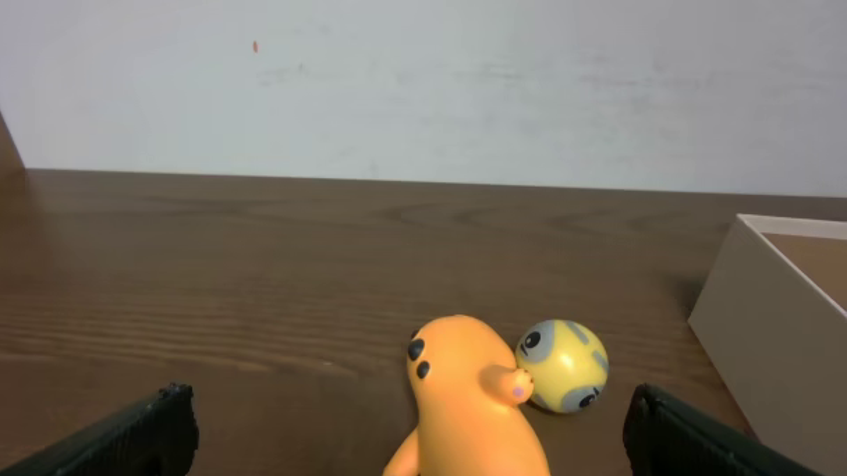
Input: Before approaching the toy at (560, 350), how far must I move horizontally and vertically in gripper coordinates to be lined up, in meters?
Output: right 0.098 m / down 0.106 m
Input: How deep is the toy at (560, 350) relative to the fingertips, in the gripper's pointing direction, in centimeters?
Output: approximately 15.5 cm
